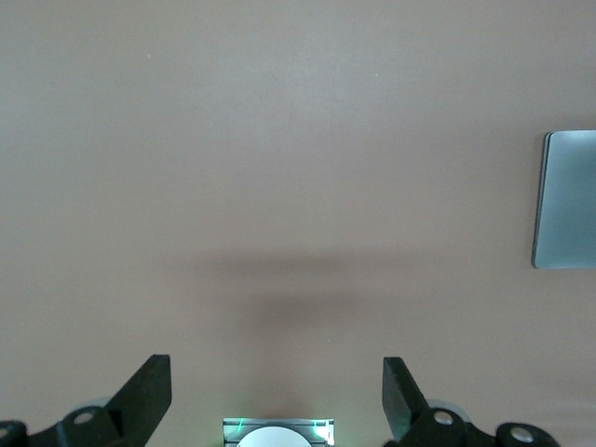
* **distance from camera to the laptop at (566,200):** 54cm.
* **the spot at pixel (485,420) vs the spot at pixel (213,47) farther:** The spot at pixel (485,420).
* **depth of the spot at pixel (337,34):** 51cm.
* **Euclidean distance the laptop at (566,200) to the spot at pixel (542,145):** 9cm.
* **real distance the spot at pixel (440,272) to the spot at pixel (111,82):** 57cm.
